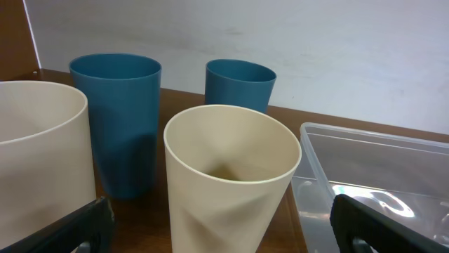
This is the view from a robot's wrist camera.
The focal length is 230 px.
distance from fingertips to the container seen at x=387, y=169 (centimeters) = 37.6
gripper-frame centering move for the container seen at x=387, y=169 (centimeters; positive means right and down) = (26.1, 14.8)
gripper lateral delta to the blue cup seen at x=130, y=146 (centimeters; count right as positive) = -10.5
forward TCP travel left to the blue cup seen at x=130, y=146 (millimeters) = 146
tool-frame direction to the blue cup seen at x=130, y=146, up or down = down
